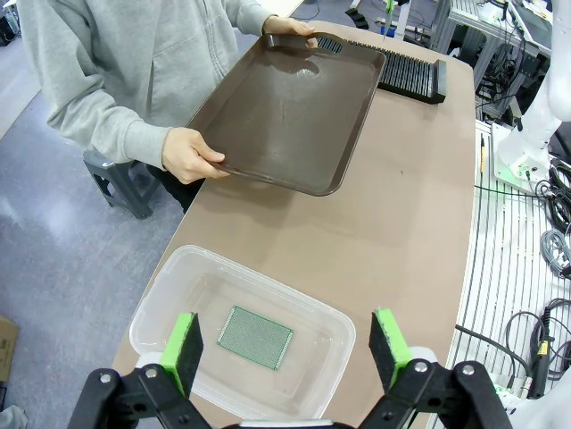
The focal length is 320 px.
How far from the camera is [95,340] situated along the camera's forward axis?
1308 millimetres

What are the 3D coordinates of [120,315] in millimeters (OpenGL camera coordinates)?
(-799, -464, -1374)

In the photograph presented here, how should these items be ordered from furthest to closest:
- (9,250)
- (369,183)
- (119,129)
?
(9,250), (369,183), (119,129)

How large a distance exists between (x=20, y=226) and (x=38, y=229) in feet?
0.680

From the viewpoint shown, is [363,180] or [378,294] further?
[363,180]

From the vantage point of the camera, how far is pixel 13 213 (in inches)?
64.72

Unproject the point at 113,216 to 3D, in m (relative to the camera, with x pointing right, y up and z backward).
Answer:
(-0.953, 0.012, -1.613)

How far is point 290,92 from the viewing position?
611 millimetres

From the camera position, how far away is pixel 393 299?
569 mm

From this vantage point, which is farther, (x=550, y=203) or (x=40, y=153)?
(x=40, y=153)

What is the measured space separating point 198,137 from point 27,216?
1928 mm

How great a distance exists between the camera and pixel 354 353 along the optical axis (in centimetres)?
52.7

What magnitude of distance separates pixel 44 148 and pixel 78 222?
0.843m

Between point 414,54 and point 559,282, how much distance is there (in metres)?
0.847

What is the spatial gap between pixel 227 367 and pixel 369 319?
0.887ft

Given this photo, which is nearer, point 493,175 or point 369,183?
point 369,183

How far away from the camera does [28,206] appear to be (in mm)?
1662

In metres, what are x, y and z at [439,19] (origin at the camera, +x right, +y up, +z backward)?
(1.140, 1.482, -1.880)

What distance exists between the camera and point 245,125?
0.589 metres

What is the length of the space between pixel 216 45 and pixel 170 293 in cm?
53.1

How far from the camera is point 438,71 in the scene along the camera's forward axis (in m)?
0.799

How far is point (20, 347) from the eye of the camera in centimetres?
125.3

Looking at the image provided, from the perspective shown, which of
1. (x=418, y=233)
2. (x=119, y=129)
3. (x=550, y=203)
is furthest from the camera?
(x=550, y=203)
